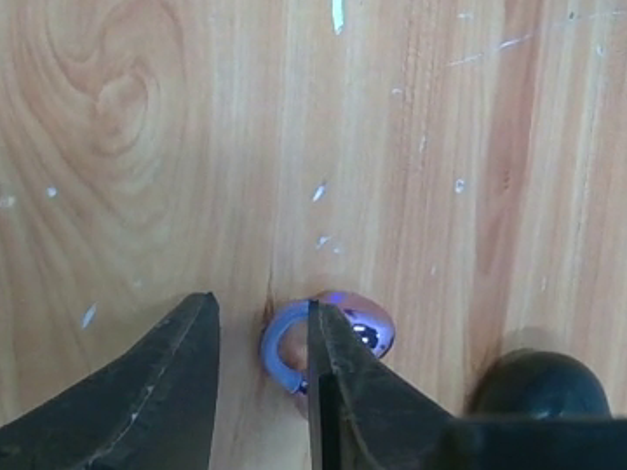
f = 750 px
Say which is nearer to the lens: the point at (75, 67) or the point at (455, 195).

The point at (75, 67) is nearer the lens.

Say which is nearer to the lens: the point at (155, 256) or the point at (622, 37).

The point at (155, 256) is nearer the lens.

Say which is nearer to the lens: the point at (281, 382) or the point at (615, 274).

The point at (281, 382) is nearer the lens.

Estimate how far the point at (497, 49) lies from the point at (622, 37) in the physical scene. Roughly is fine.

That's roughly 46 millimetres.

How much distance separates the camera from the point at (497, 49)? Roughly is fine.

The camera is 179 millimetres from the point at (497, 49).

